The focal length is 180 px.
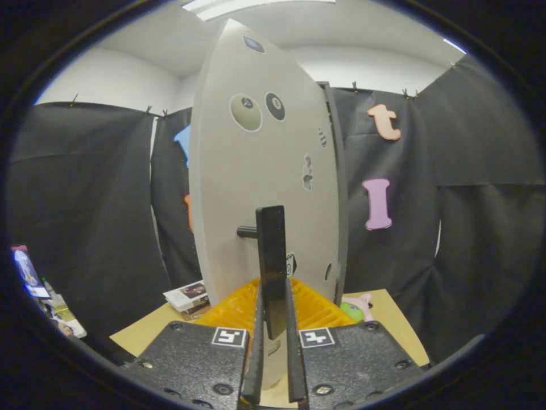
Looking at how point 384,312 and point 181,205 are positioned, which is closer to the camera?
point 384,312

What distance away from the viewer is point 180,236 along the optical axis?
1021 mm

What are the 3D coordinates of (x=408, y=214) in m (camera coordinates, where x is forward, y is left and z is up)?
(0.786, -0.731, -0.059)

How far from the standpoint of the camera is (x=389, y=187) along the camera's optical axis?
32.14 inches

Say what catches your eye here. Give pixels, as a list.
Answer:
- short dark round peg (247, 232)
- tan desk (148, 333)
- orange ribbed plastic tray (239, 310)

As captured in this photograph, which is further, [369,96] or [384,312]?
[369,96]

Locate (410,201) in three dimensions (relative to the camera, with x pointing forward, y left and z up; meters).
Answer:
(0.781, -0.740, 0.022)

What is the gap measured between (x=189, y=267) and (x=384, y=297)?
1.157 metres

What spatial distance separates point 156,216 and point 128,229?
0.234 meters

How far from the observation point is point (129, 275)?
2.657 feet

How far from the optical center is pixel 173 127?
99.0 cm

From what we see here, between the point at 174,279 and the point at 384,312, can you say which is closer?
the point at 384,312

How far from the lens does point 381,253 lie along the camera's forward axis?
32.85 inches

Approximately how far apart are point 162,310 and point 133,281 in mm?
397

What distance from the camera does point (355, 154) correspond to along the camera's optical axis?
2.805 feet

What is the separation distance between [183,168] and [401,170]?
1.251 meters

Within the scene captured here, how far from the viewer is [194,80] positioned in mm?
1304

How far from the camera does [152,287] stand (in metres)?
0.932
